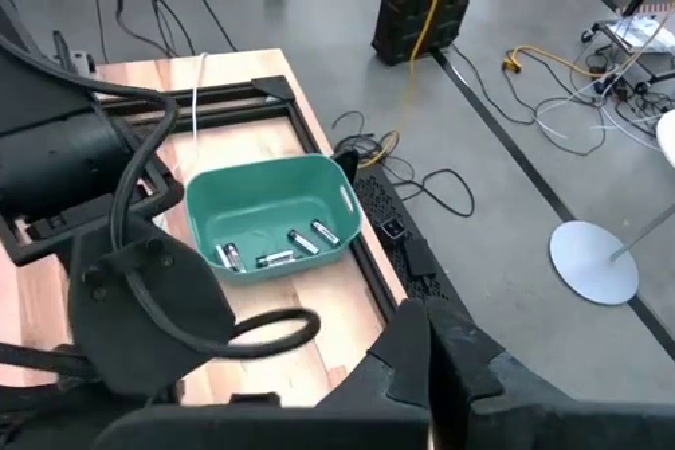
A ruler laid along the teal bin at pixel (x=254, y=200) would read about 0.220 metres.
The teal bin at pixel (x=254, y=200) is roughly 0.153 metres across.
The depth of the black-and-silver battery at pixel (x=320, y=229) is 0.623 metres.
